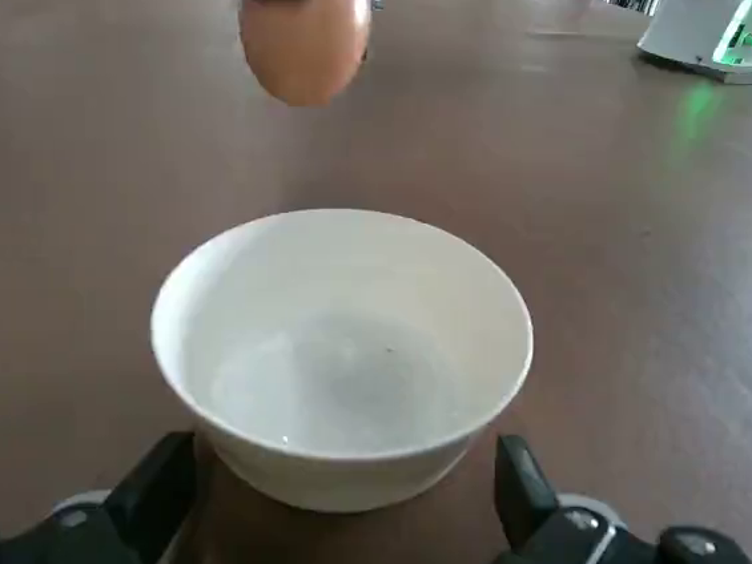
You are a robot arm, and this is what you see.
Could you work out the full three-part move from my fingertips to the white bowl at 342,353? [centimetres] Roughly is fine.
Left 0 centimetres, up 2 centimetres, forward 4 centimetres.
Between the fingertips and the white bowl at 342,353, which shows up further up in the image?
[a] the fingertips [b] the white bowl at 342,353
b
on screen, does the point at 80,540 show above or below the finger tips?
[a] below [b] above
a
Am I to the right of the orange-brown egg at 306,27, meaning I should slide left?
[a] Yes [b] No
a
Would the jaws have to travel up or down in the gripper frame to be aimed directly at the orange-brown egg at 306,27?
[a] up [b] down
a
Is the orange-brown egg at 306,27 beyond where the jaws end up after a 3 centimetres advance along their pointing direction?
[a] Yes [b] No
a
